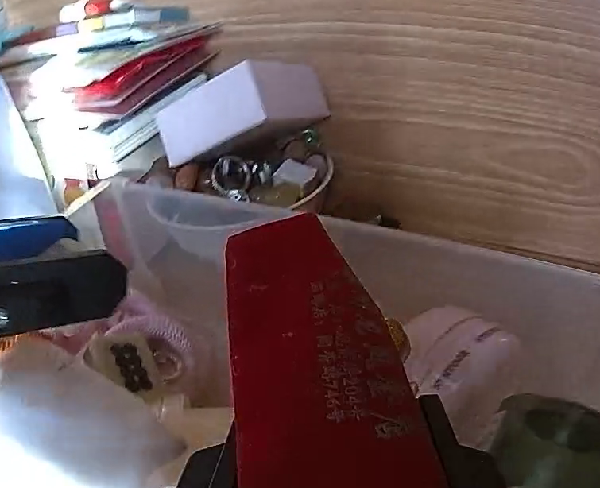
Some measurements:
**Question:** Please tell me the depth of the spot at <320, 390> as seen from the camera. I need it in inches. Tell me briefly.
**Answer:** I'd say 3.3 inches.

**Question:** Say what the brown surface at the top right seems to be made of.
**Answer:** Wood or wood-effect laminate

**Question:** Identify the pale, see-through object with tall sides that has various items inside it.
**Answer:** It is a translucent plastic storage bin.

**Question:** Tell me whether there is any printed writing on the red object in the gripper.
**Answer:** Yes, there is writing printed on it.

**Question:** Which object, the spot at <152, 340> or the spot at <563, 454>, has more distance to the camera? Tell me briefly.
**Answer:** It would be the spot at <152, 340>.

